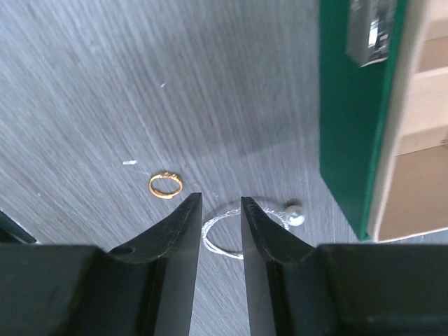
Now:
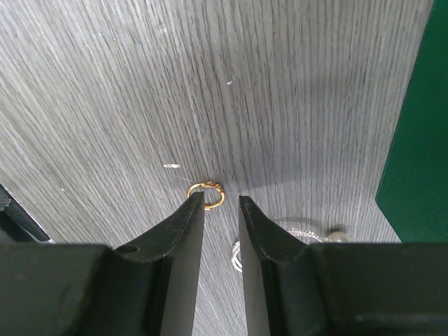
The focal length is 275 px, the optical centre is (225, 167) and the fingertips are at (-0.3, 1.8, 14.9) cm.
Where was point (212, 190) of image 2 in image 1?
[170, 180]
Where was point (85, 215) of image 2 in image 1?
[64, 216]
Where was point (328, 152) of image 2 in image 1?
[266, 135]
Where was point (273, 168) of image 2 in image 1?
[220, 154]
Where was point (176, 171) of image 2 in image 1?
[135, 166]
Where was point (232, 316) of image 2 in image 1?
[218, 295]
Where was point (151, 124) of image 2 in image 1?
[104, 128]
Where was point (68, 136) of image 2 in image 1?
[34, 146]
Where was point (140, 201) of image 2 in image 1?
[109, 197]
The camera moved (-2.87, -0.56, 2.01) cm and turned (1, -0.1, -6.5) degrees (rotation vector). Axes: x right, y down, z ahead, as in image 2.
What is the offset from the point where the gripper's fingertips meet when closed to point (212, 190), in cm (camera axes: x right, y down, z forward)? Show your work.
In image 1: (170, 180)
Lens distortion: small
Without the rotation = (170, 180) rotated by (-1, 0.1, 6.5) degrees = (169, 179)
Parallax in x = 169 − 212 = -43 px
Pixels from centre = 169 − 225 = -56 px
Depth = (focal length × move right − pixels from centre × move ahead) / parallax = (275 × (-2.87) − (-56) × 2.01) / (-43) = (-789.25 − (-112.56)) / (-43) = -676.69 / (-43) = 15.7 cm
Right of the camera = (x − centre x) × depth / focal length = (212 − 225) × 15.7 / 275 = -0.7 cm
Down from the camera = (y − centre y) × depth / focal length = (190 − 167) × 15.7 / 275 = 1.3 cm
Offset = (right, down, depth) − fingertips = (-0.7, 1.3, 15.7) − (-0.3, 1.8, 14.9) = (-0.4, -0.5, 0.8) cm
Between the fingers? maybe
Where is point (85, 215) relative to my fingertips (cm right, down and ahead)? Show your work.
In image 1: (64, 216)
Lens distortion: small
Without the rotation = (64, 216) rotated by (-1, 0.1, 6.5) degrees = (59, 202)
Parallax in x = 59 − 85 = -26 px
Pixels from centre = 59 − 225 = -166 px
Depth = (focal length × move right − pixels from centre × move ahead) / parallax = (275 × (-2.87) − (-166) × 2.01) / (-26) = (-789.25 − (-333.66)) / (-26) = -455.59 / (-26) = 17.5 cm
Right of the camera = (x − centre x) × depth / focal length = (85 − 225) × 17.5 / 275 = -8.9 cm
Down from the camera = (y − centre y) × depth / focal length = (215 − 167) × 17.5 / 275 = 3.1 cm
Offset = (right, down, depth) − fingertips = (-8.9, 3.1, 17.5) − (-0.3, 1.8, 14.9) = (-8.6, 1.3, 2.6) cm
Between the fingers? no
